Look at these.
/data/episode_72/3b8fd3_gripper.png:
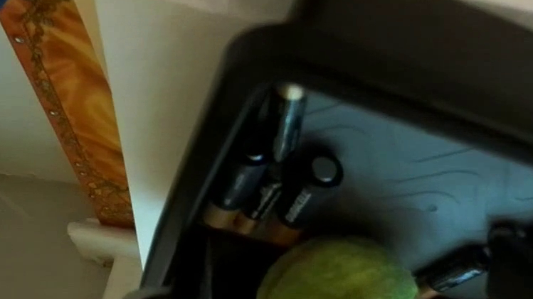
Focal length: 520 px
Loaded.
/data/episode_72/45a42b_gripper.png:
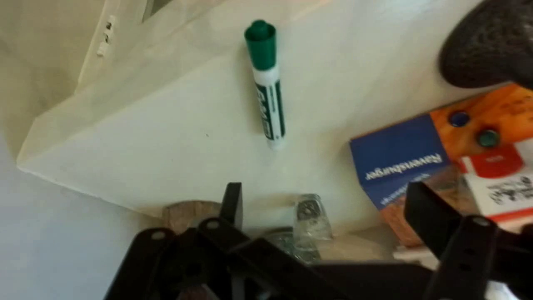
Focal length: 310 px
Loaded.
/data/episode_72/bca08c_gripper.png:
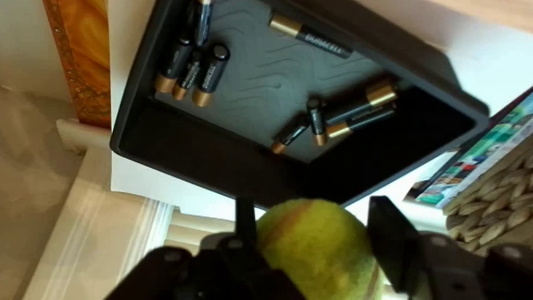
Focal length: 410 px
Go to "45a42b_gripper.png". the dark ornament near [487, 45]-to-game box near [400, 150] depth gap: 6.8 cm
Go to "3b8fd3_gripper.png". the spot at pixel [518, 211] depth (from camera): 17.7 cm
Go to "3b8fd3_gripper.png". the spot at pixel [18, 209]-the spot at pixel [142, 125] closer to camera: the spot at pixel [142, 125]
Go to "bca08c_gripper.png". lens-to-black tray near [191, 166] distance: 30.3 cm
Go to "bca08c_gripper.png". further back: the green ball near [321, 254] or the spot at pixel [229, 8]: the spot at pixel [229, 8]
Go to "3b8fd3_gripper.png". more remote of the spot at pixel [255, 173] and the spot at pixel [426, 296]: the spot at pixel [426, 296]
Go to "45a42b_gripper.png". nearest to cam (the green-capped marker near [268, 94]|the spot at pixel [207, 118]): the green-capped marker near [268, 94]
